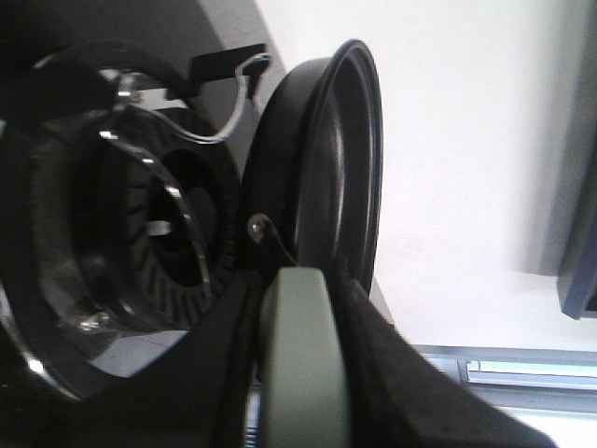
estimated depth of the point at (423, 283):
88.5 cm
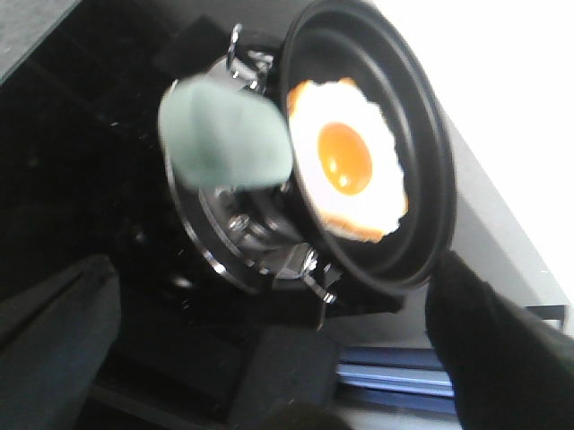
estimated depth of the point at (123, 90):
23.0 cm
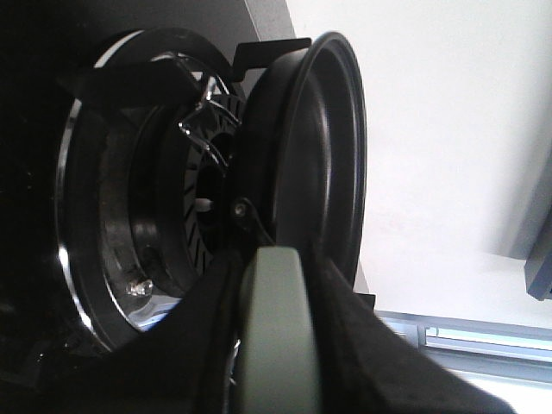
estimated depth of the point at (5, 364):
14.7 cm
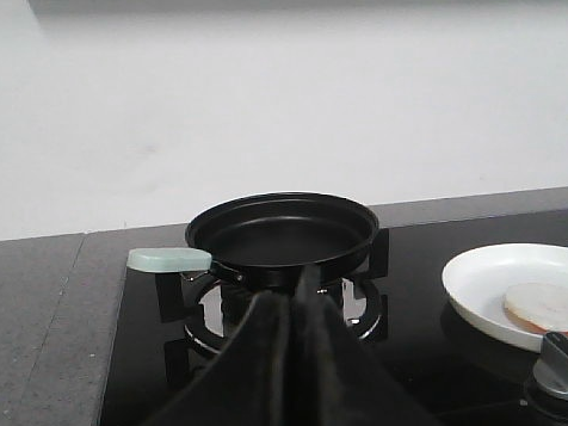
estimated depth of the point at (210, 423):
7.0 cm
